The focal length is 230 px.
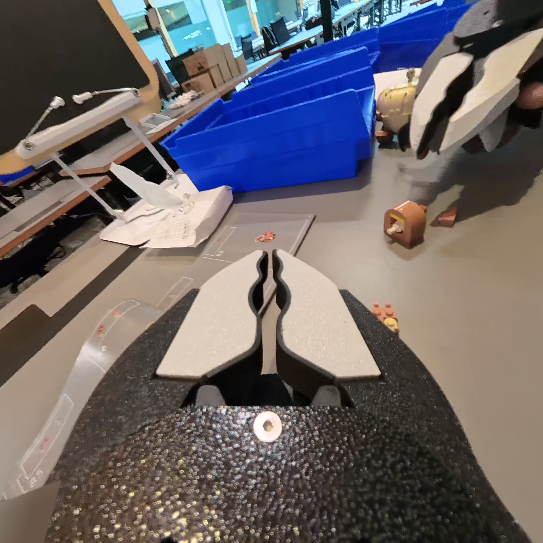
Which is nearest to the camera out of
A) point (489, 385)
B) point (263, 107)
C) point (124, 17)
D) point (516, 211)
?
point (489, 385)

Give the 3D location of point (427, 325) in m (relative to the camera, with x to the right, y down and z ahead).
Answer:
(0.109, 0.038, 0.160)

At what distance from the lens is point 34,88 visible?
1.076 feet

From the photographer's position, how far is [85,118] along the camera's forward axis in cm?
36.0

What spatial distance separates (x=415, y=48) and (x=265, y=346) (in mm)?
862

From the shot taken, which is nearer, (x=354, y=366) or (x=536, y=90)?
(x=354, y=366)

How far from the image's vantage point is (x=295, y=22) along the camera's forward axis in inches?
161.09

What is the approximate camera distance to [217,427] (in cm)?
4.9

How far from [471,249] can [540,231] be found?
4.9 cm

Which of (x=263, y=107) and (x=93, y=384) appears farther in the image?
(x=263, y=107)

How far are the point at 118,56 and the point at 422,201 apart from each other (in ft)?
1.757

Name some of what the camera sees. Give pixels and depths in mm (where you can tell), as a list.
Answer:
- grey bench (441,352): 147 mm
- crumpled white paper bag (176,223): 331 mm
- yellow strip (396,217): 204 mm
- open grey instruction booklet (258,232): 292 mm
- tan round stud (385,317)
- small brown wedge (446,219): 205 mm

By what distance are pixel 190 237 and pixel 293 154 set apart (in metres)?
0.175

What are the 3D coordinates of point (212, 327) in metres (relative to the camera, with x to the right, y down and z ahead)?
(-0.020, 0.019, 0.077)

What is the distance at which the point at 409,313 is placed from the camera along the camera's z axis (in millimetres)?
169

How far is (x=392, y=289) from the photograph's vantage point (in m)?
0.186

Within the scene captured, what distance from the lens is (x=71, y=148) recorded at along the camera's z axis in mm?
1824

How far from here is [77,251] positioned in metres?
0.433
